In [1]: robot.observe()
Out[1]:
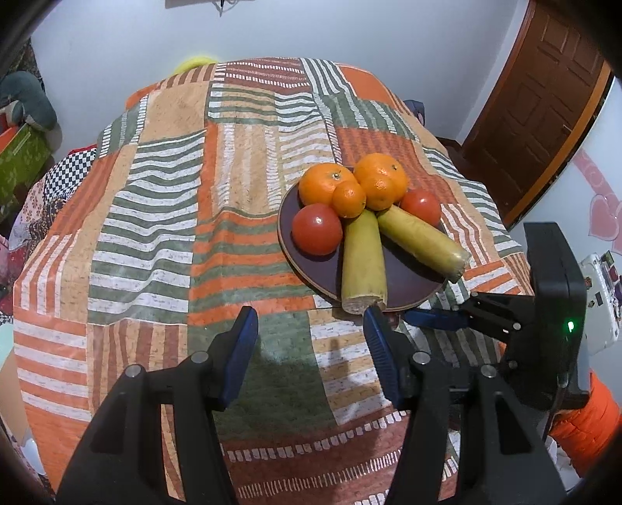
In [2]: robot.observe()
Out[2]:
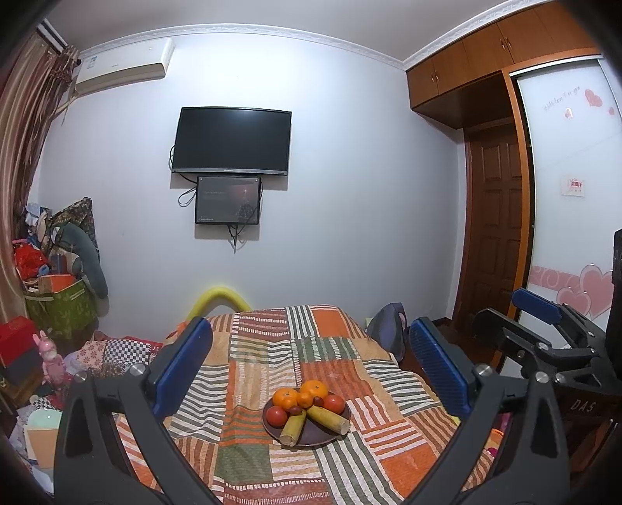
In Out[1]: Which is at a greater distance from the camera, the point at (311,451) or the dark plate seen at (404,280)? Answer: My answer is the dark plate seen at (404,280).
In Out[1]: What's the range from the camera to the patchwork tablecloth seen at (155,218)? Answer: It's 23.7 centimetres away.
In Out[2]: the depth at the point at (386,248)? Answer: Approximately 177.9 centimetres.
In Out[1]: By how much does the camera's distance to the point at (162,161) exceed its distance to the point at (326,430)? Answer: Roughly 13.9 centimetres farther from the camera.
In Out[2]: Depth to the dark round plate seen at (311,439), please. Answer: Its depth is about 36.5 centimetres.
